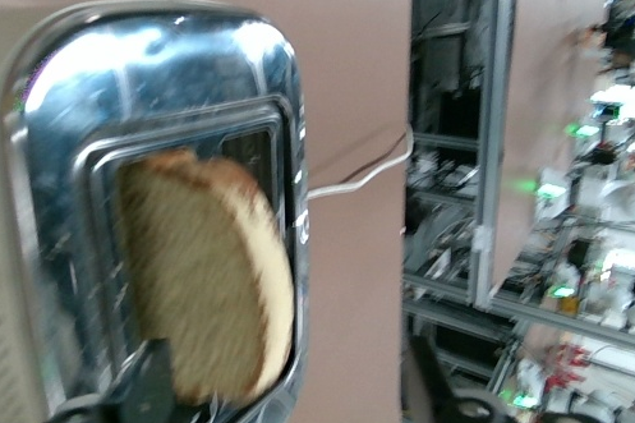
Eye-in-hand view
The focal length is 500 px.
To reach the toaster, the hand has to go left.
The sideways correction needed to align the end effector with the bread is 1.4 inches to the left.
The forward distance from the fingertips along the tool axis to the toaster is 1.1 inches.
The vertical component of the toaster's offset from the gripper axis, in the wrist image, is 3.7 inches up.
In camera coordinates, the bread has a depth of 7.6 inches.
